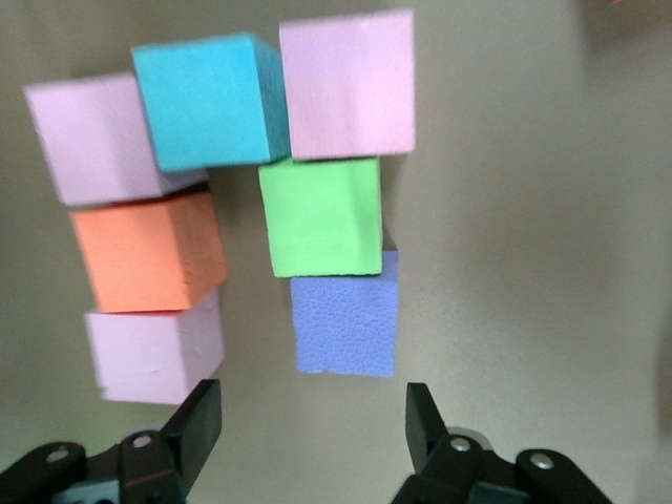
Work out how much the end effector should move sideways and vertically to point at the orange cube at <147, 252>.
The move is 9 centimetres left and 6 centimetres up.
Approach-axis distance from fingertips to the orange cube at <147, 252>, please.
Approximately 6 centimetres.
